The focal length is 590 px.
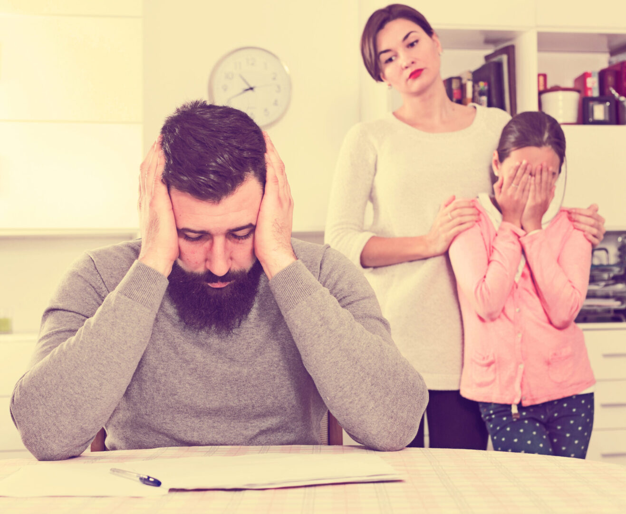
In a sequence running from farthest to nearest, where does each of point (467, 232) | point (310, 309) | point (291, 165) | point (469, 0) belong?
point (291, 165)
point (469, 0)
point (467, 232)
point (310, 309)

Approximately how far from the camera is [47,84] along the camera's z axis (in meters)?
2.44

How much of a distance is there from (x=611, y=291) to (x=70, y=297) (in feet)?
6.95

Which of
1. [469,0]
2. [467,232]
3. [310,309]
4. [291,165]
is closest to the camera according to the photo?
[310,309]

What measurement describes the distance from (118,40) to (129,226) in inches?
30.5

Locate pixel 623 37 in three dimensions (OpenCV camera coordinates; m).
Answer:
(1.34, -0.95, 2.54)

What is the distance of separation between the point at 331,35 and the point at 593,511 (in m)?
2.61

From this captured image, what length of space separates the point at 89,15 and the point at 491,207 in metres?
1.88

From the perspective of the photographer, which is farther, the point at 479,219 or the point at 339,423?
the point at 479,219

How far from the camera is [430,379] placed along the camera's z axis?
1.54 metres

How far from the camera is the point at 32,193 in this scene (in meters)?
2.44

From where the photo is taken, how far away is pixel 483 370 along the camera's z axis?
144 centimetres

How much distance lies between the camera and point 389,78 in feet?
5.68

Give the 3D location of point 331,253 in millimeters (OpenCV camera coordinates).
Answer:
(37, -7, 1210)

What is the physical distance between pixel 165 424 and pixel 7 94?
1.94 m

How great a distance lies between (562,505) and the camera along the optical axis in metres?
0.66

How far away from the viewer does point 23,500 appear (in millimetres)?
693

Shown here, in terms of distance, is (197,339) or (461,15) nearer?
(197,339)

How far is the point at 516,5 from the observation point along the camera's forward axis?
92.4 inches

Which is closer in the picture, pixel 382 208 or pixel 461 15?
pixel 382 208

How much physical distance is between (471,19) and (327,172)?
0.93 metres

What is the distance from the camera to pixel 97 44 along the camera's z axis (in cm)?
245

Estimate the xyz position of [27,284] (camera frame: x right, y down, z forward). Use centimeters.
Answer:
(-133, 13, 274)
